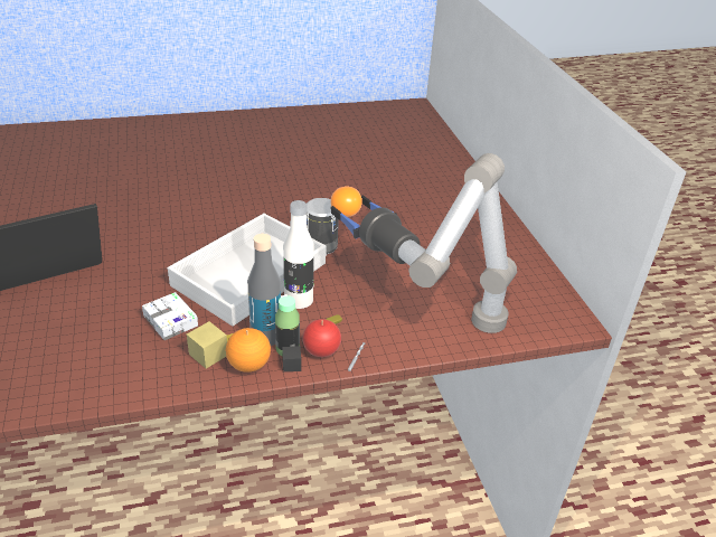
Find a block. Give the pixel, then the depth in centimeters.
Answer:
(207,345), 127.9 centimeters

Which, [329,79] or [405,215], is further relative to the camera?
[329,79]

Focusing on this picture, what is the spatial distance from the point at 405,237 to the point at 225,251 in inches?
18.36

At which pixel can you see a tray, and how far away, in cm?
(232, 269), 153.7 cm

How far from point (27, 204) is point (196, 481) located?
97.9 centimetres

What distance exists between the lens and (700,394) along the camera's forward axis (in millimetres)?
2568

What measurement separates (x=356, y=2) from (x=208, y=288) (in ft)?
3.426

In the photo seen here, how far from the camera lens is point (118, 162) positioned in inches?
74.06

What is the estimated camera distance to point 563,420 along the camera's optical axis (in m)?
1.661

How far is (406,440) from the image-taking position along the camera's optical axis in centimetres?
233.9

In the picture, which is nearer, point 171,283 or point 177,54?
point 171,283

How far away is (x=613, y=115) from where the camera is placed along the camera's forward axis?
1.353 metres

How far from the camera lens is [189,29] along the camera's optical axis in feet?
6.534

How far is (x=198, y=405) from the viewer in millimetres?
1248

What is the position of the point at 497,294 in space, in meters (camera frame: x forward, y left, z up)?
(1.372, -0.269, -0.051)

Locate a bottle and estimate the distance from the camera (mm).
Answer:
(286, 324), 1289 mm

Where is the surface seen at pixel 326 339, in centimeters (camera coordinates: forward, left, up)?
(130.0, 5.8, -13.0)

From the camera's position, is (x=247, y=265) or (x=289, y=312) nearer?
(x=289, y=312)

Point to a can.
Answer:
(322, 223)

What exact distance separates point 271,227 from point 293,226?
0.972 ft

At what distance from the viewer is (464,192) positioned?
1.255 meters
